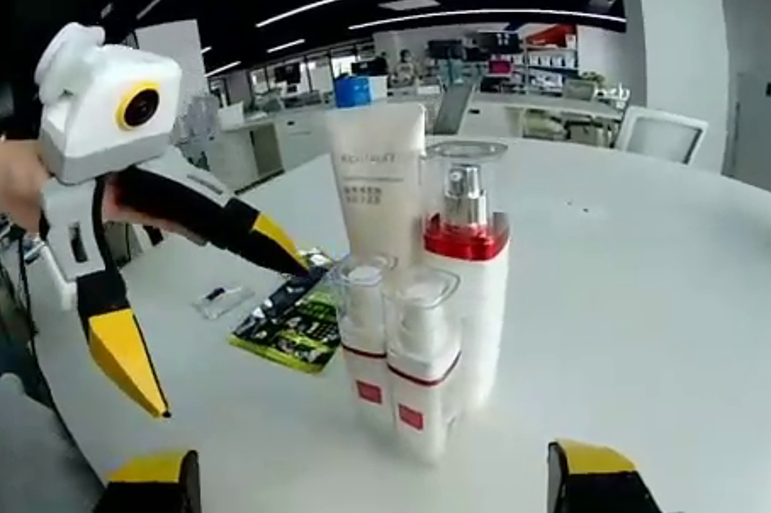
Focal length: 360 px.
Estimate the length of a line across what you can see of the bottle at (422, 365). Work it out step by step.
Actual size ≈ 3.0 cm
Edge pixels: (388, 365), (455, 365)
Apparent size = 455 - 388 = 67 px
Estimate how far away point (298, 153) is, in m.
2.899
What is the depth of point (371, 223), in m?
0.191
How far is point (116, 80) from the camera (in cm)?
10.9
